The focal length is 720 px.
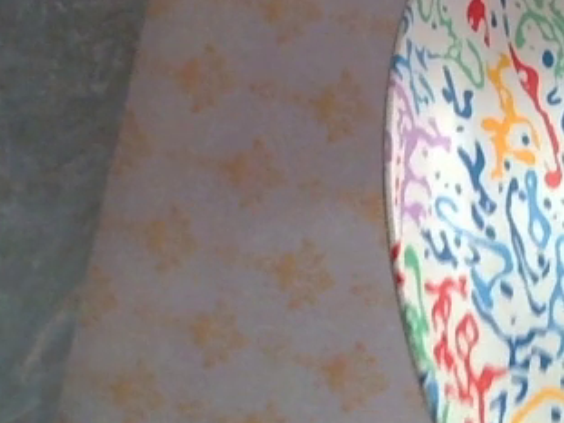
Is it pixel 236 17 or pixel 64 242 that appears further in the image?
pixel 236 17

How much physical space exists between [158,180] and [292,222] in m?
0.127

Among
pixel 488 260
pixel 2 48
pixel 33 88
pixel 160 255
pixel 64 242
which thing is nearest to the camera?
pixel 488 260

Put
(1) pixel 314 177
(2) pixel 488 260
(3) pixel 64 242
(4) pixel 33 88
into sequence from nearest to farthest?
1. (2) pixel 488 260
2. (4) pixel 33 88
3. (3) pixel 64 242
4. (1) pixel 314 177

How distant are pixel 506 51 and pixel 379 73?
0.390 metres

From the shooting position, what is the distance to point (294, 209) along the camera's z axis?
599mm

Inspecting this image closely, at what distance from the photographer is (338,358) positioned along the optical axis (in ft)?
1.945

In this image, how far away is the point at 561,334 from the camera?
18.1 cm

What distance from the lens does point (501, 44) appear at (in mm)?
192

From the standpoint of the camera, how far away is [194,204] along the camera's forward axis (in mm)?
623

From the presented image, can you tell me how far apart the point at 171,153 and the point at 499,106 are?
18.44 inches

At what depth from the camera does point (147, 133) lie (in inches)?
24.95

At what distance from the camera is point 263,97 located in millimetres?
603

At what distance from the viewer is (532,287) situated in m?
0.179

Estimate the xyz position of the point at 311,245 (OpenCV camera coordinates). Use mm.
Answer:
(24, 28, 596)

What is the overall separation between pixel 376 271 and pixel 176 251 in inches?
6.91

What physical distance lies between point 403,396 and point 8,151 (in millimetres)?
353

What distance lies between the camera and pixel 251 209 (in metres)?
0.609

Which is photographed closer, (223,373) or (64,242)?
(64,242)

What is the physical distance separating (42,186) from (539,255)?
388mm

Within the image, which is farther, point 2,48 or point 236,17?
point 236,17

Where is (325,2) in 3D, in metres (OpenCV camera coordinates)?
(0.036, -0.174, 0.586)

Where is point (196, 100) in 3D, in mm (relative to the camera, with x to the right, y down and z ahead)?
(-74, -97, 620)
